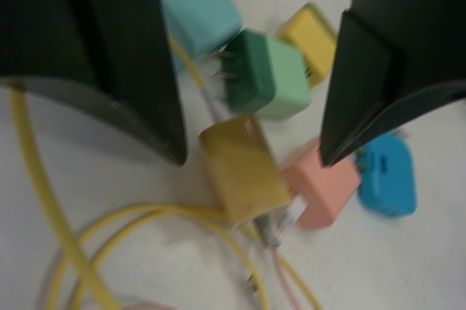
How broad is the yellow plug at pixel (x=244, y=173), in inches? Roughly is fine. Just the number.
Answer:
1
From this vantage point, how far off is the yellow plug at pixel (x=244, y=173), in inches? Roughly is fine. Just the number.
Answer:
5
